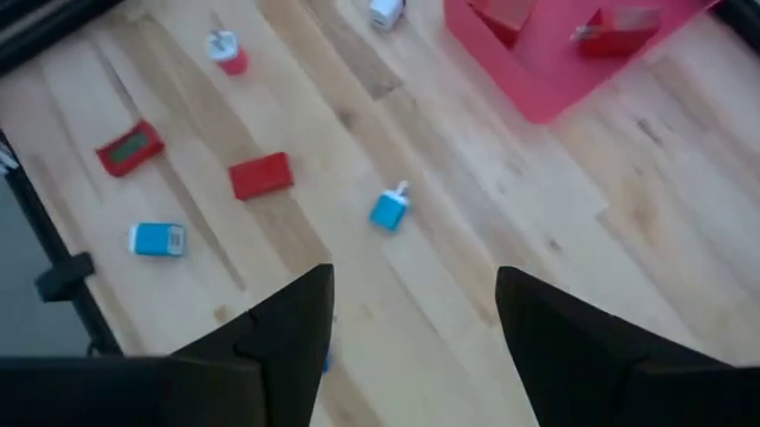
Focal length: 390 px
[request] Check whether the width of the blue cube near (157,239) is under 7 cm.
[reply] yep
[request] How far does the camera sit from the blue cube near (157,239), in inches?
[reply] 14.8 in
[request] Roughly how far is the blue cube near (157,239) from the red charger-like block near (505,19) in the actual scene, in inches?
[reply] 16.5 in
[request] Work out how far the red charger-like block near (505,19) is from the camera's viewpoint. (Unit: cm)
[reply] 39.8 cm
